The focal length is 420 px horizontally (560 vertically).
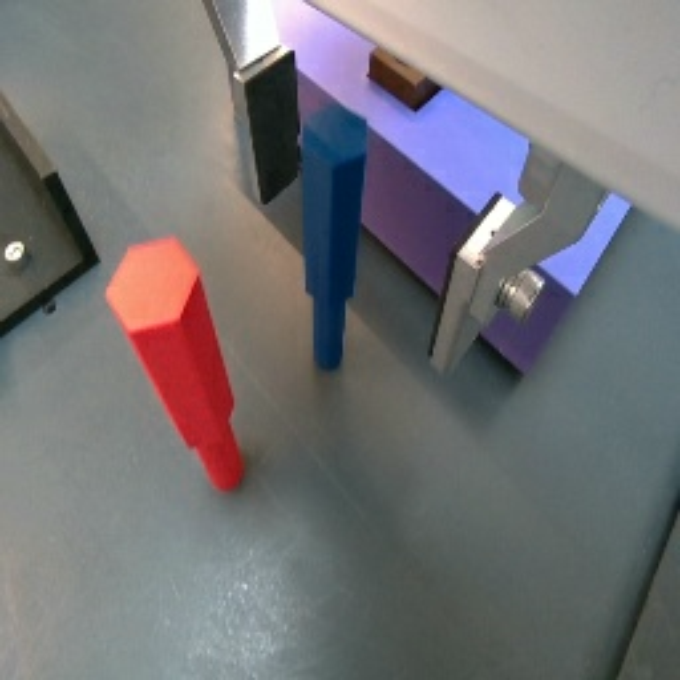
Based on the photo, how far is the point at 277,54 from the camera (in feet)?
0.484

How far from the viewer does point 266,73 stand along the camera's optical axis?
14.6 cm

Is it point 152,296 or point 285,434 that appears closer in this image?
point 152,296

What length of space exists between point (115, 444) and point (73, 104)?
0.204 metres

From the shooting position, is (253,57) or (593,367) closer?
(253,57)

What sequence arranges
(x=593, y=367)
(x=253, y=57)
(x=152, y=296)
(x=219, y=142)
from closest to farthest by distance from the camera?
(x=152, y=296) < (x=253, y=57) < (x=593, y=367) < (x=219, y=142)

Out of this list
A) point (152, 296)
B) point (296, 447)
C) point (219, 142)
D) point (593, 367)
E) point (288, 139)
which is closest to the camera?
point (152, 296)

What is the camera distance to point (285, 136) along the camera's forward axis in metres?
0.166

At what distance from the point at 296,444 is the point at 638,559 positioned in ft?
0.498

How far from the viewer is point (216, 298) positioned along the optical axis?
223mm

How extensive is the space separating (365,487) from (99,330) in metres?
0.147

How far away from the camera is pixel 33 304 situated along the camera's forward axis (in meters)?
0.212

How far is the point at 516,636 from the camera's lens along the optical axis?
0.161 metres

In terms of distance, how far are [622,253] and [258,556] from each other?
243 millimetres

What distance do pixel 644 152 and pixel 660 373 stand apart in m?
0.204

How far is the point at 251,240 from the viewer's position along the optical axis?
0.240 meters

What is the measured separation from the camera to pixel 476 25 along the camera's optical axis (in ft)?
0.218

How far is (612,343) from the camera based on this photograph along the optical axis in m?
0.220

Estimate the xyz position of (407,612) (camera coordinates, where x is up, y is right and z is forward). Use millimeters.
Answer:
(-81, 30, 164)

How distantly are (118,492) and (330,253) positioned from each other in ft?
0.401

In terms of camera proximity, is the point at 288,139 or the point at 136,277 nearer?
the point at 136,277

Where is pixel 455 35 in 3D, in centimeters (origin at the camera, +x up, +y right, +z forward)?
(3.9, 2.1, 7.0)

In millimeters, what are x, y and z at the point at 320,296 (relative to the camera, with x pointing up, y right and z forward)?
(13, -5, 166)
